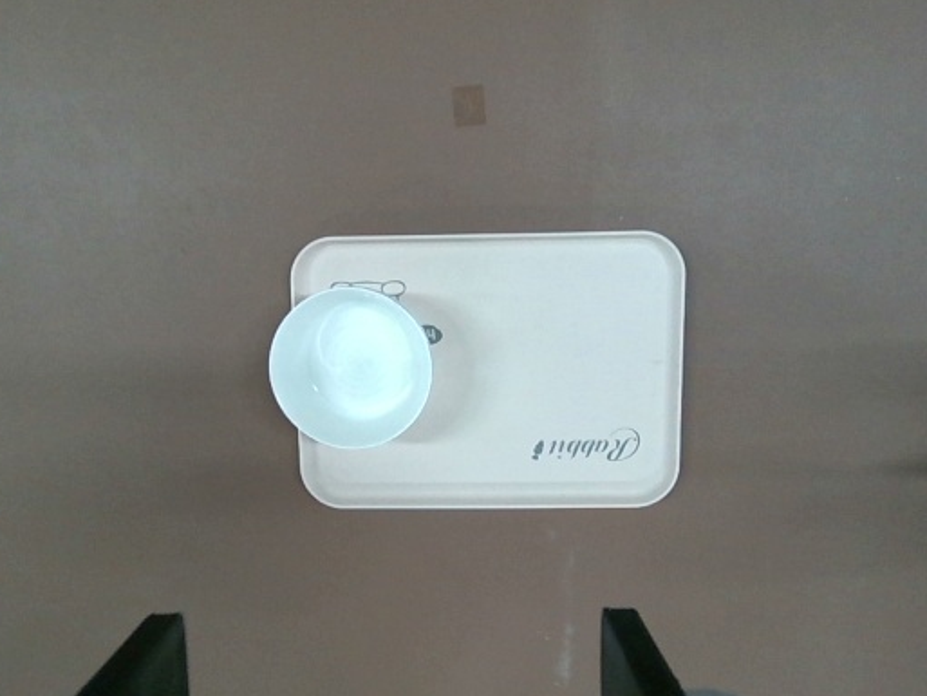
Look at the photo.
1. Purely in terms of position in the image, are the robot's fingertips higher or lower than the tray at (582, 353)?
Lower.
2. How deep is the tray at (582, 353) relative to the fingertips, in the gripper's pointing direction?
About 39.3 cm.
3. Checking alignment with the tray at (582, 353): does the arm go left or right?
Right.
